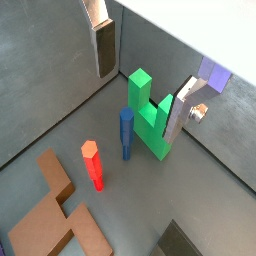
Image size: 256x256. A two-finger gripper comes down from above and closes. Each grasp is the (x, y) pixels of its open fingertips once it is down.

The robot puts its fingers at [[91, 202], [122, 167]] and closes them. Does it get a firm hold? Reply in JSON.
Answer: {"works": false, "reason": "misses"}

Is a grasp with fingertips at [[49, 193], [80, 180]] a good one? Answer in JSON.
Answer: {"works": false, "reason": "misses"}

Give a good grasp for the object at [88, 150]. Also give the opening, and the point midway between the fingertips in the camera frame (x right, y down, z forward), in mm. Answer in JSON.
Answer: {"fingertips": [[78, 170], [106, 157]], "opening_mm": 42, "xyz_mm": [-48, 39, 235]}

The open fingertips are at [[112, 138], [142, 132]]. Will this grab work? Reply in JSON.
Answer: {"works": true}

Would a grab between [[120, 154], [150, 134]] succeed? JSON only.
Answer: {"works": false, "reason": "slips"}

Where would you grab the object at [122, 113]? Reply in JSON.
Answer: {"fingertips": [[113, 129], [139, 130]]}

